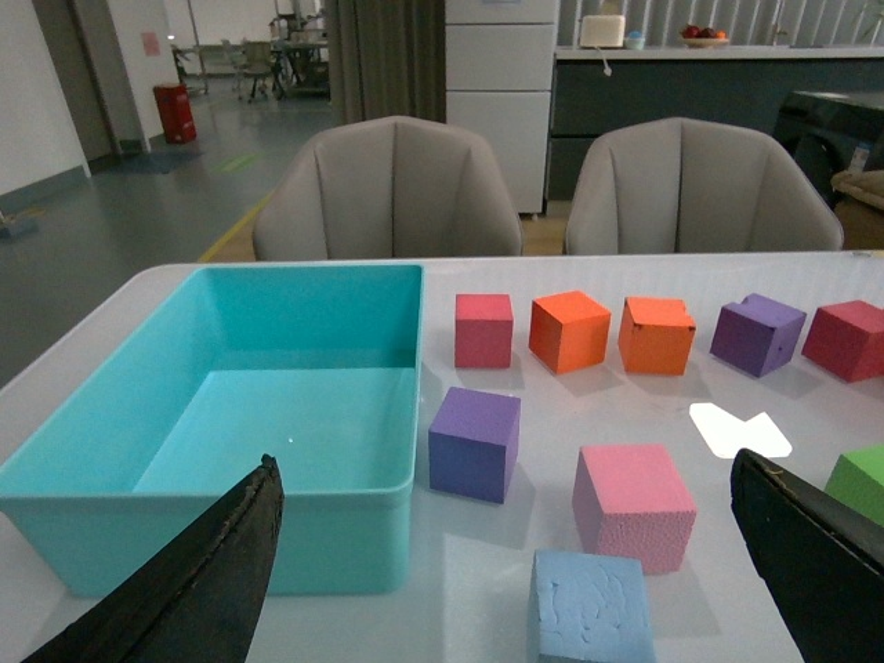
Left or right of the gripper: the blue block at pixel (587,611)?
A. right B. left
A
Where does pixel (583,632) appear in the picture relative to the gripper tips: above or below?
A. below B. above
A
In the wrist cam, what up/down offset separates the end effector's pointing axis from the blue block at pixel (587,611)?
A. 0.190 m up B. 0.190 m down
B
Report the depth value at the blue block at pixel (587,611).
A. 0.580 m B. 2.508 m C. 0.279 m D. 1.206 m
C
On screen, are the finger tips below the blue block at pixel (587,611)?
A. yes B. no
B
